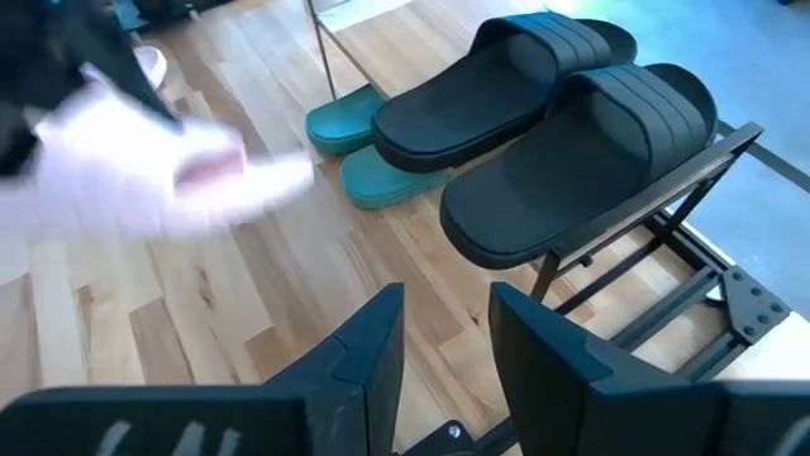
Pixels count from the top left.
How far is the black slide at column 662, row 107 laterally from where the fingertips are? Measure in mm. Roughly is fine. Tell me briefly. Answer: 162 millimetres to the right, more or less.
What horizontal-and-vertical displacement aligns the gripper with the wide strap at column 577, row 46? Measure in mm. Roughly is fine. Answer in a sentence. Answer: Move the gripper 121 millimetres to the right and 79 millimetres up.
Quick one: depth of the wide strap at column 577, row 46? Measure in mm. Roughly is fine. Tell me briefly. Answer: 324 millimetres.
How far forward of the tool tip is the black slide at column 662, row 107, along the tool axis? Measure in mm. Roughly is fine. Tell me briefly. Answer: Approximately 196 millimetres.
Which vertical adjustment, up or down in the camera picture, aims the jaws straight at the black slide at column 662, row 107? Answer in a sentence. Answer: Go up to aim at the black slide at column 662, row 107.
